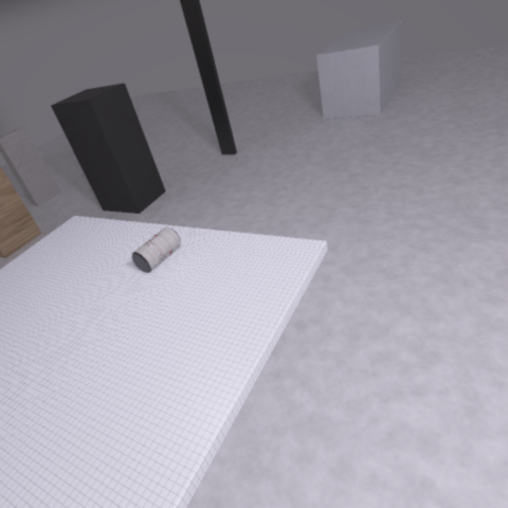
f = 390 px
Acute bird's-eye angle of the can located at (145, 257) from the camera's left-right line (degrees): 56
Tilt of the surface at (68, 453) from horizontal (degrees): 0
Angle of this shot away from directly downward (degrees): 55
